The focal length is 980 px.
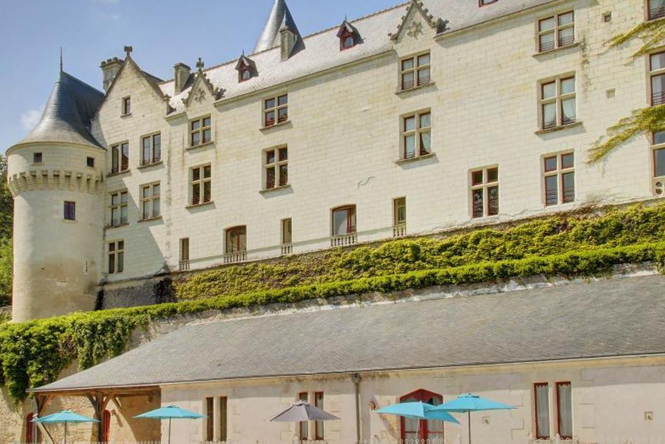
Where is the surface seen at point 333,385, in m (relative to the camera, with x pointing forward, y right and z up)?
(22.68, 0.01, -3.73)

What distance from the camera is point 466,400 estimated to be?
18.2 metres

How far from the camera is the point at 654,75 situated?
28.2 metres

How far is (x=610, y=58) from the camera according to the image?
29.0 m

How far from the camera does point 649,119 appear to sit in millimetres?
27947

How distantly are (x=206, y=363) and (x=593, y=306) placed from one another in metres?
9.92

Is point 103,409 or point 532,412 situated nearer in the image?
point 532,412

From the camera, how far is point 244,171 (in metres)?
37.4

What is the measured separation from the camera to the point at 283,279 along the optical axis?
34955mm

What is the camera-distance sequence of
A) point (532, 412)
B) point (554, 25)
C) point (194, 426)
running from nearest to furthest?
point (532, 412), point (194, 426), point (554, 25)

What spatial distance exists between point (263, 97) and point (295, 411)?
19.9 metres

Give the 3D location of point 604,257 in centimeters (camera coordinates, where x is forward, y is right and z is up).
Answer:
(2359, 635, -83)

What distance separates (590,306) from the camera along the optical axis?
21.8 metres

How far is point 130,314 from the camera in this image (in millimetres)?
32913

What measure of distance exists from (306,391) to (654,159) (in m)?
12.1

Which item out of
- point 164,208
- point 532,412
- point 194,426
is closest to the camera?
point 532,412

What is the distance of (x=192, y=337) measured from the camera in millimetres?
29406

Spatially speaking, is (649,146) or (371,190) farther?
(371,190)

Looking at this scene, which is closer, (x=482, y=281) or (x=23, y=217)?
(x=482, y=281)

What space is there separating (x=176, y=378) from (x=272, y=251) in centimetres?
1141

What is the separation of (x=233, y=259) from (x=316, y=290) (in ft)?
29.2

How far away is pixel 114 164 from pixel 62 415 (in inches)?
761

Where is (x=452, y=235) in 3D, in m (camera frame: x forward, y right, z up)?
(31.20, 3.73, -0.42)
